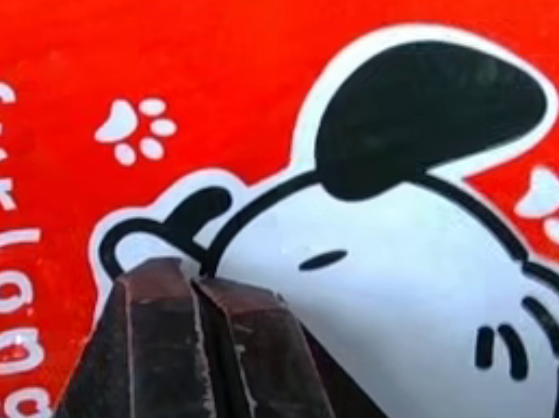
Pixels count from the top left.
The white cartoon dog at (464, 241) lies at roughly 0.112 m from the camera.
The point at (488, 397) lies at roughly 0.105 m from the camera.
The point at (7, 122) lies at roughly 0.123 m from the camera.
The point at (68, 183) lies at roughly 0.118 m from the camera.
